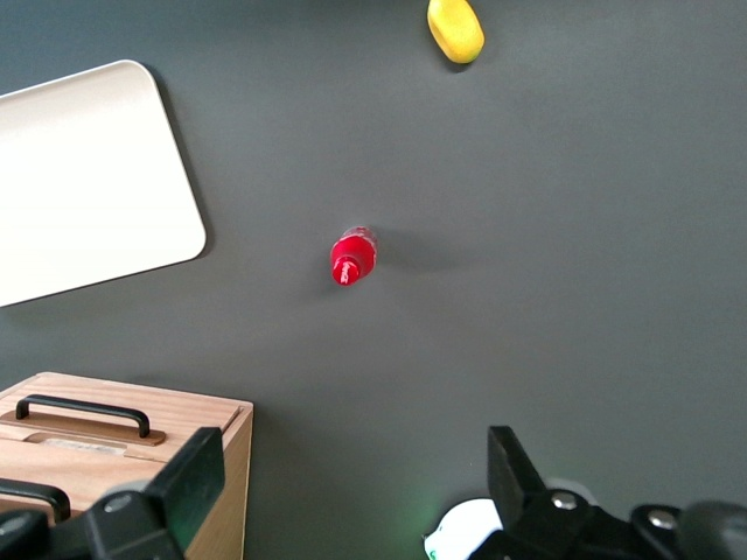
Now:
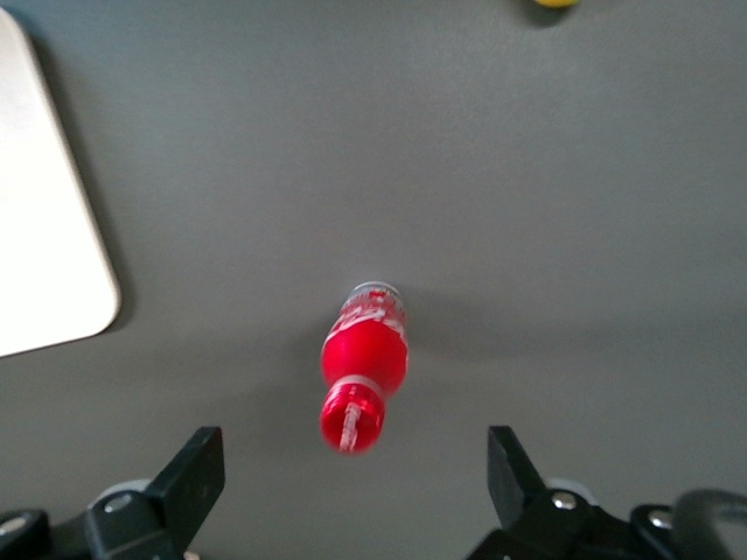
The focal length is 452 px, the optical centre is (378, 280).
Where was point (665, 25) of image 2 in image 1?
[525, 72]
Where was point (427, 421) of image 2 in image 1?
[393, 311]
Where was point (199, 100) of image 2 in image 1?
[254, 116]
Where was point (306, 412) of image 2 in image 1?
[319, 306]
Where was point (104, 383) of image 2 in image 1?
[195, 290]
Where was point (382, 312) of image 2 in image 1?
[362, 234]
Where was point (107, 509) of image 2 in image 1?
on the gripper
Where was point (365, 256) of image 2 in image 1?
[354, 208]
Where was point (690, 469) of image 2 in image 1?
[554, 339]
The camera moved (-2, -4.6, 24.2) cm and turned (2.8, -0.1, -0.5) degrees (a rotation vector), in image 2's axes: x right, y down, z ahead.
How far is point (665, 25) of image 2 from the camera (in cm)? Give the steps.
Same point in image 1: (525, 72)
Lens distortion: small
Corrected for the turn = (525, 72) rotated by (-2.8, 0.1, 0.5) degrees = (524, 99)
Disparity in x = 524 − 665 = -141 px
Pixels from centre = 524 − 378 = 146 px
Depth = (focal length × move right − pixels from centre × move ahead) ÷ disparity = (452 × (-2) − 146 × 24.2) ÷ (-141) = (-904 − 3533.2) ÷ (-141) = -4437.2 ÷ (-141) = 31.5 cm
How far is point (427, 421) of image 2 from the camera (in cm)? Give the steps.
Same point in image 1: (393, 311)
Lens distortion: small
Corrected for the turn = (393, 311) rotated by (-2.8, 0.1, 0.5) degrees = (393, 333)
Disparity in y = 333 − 421 = -88 px
Pixels from centre = 333 − 280 = 53 px
Depth = (focal length × move down − pixels from centre × move ahead) ÷ disparity = (452 × (-4.6) − 53 × 24.2) ÷ (-88) = (-2079.2 − 1282.6) ÷ (-88) = -3361.8 ÷ (-88) = 38.2 cm
